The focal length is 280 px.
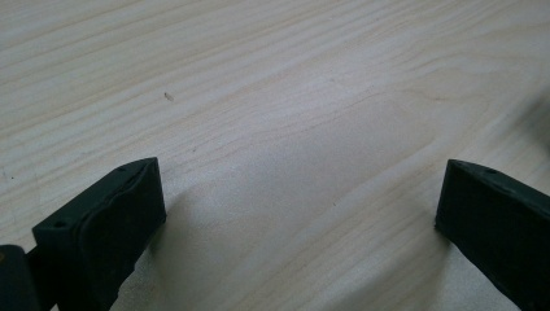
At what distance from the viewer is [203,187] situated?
101 mm

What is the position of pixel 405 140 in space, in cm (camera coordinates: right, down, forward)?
(5.1, -0.6, 10.9)

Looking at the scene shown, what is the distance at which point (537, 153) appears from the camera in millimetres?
107

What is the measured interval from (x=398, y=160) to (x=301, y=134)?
38 millimetres

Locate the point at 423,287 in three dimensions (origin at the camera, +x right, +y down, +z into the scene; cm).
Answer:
(4.6, 4.1, 8.6)

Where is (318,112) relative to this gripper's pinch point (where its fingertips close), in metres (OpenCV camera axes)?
(0.008, -0.025, 0.002)

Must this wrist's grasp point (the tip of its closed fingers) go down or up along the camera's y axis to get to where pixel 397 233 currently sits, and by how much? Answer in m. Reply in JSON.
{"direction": "down", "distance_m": 0.019}

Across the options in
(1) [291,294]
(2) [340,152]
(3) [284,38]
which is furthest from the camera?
(3) [284,38]

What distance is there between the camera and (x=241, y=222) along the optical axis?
0.095 metres

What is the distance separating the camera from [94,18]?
0.141 metres

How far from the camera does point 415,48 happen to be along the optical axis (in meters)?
0.131

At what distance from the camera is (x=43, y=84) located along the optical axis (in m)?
0.123

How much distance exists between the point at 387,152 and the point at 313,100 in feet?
0.119

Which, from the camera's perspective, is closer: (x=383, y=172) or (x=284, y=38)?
(x=383, y=172)

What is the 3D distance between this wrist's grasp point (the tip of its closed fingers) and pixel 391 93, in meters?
0.052

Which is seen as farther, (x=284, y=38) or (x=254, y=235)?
(x=284, y=38)

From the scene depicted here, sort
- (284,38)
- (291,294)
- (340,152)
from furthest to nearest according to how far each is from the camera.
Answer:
(284,38), (340,152), (291,294)

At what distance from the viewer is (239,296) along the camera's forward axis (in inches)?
3.36

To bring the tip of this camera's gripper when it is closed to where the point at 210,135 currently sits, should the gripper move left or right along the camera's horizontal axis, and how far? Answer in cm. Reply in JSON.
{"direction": "left", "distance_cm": 3.5}

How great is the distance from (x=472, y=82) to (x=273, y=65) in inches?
3.47

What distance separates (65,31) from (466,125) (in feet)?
0.616

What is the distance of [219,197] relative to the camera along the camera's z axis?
9.9 centimetres

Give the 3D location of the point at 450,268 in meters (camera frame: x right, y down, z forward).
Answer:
(0.056, 0.036, 0.089)

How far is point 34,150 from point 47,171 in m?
0.012

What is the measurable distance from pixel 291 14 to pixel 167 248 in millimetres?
121

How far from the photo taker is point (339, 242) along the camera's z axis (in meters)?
0.092
